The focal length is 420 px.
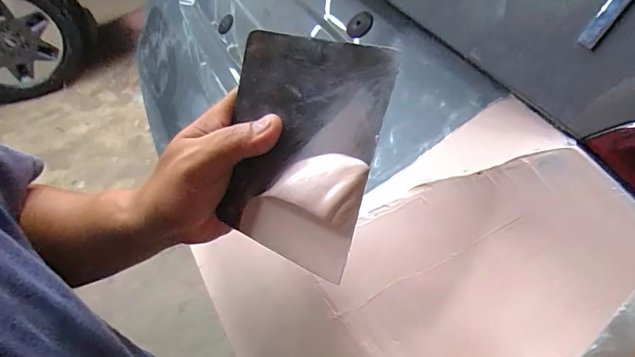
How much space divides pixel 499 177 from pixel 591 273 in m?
0.078

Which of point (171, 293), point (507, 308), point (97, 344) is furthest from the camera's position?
point (171, 293)

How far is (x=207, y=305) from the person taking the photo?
183.9 cm

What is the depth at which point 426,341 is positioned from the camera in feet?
1.003

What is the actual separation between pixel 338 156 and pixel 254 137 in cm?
5.3

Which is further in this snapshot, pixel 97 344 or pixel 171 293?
pixel 171 293

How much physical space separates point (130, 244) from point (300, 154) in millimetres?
163

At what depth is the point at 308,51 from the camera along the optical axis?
0.841ft

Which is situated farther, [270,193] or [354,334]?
[354,334]

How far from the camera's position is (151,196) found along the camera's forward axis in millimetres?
284

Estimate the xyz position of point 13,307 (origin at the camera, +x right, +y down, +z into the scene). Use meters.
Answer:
(-0.189, 0.080, 0.264)

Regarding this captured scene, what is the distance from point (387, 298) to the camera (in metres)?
0.330

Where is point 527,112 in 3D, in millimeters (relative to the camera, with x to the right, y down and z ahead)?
(147, -46, 297)

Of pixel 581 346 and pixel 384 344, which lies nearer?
pixel 581 346

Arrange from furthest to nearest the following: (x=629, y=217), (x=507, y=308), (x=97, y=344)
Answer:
(x=97, y=344) > (x=507, y=308) > (x=629, y=217)

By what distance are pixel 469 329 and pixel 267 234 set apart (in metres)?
0.152

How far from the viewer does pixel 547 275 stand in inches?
10.50

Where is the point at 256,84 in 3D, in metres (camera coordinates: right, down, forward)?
(-0.039, -0.060, 0.271)

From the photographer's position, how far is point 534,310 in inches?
10.57

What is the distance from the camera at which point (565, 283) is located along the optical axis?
0.260m

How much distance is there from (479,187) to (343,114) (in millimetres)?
117

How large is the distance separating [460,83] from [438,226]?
0.130m

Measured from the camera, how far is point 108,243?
344mm
